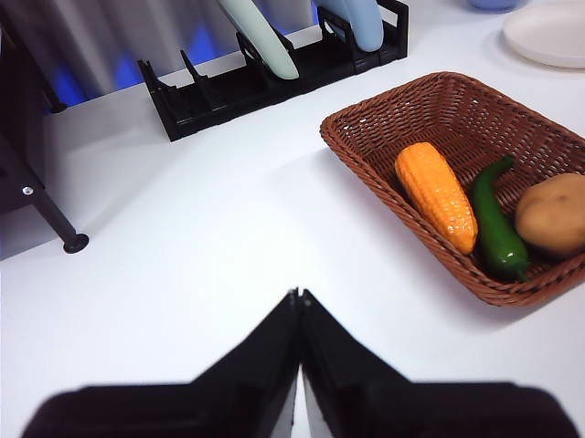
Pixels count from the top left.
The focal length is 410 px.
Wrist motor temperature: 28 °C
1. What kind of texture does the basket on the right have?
A woven, wicker-like texture
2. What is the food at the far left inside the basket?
Corn
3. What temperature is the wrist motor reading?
28 °C
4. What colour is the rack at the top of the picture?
Black
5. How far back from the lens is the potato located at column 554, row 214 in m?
It's 0.330 m away.
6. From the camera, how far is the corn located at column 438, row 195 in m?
0.375 m or so.
